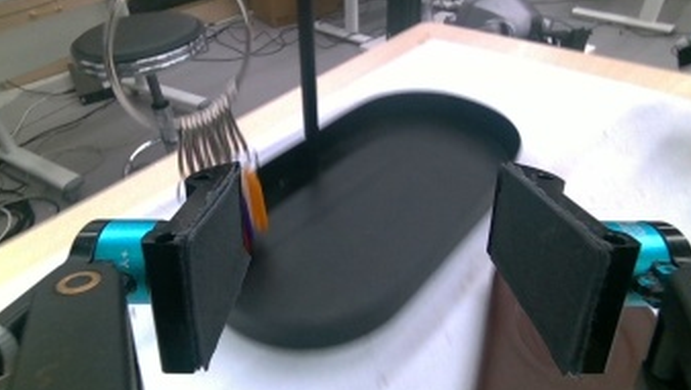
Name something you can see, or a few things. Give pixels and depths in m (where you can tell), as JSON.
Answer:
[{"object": "tray", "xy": [387, 168], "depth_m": 0.392}, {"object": "ring", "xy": [176, 45]}]

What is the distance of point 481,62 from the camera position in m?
0.560

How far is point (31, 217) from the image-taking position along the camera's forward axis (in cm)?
129.2

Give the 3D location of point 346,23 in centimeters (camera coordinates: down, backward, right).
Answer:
(-89.0, -228.6, 0.3)

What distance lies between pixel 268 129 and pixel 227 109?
0.692ft

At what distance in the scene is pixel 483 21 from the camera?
187.2cm

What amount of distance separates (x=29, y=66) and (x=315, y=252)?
1.656 m

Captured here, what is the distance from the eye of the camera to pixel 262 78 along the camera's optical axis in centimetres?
199.8

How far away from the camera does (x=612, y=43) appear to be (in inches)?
84.59

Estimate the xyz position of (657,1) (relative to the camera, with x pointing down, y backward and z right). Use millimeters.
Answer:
(-958, -2215, 1534)

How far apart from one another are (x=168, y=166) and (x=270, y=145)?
0.340ft

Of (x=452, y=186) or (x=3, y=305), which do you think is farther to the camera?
(x=452, y=186)

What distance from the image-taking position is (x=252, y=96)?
186.3 centimetres

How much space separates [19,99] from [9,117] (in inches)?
6.42

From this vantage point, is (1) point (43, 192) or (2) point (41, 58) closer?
(1) point (43, 192)

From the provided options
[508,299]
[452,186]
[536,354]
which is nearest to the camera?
[536,354]

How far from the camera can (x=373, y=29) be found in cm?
237.3

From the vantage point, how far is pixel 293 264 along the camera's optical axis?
0.309 metres
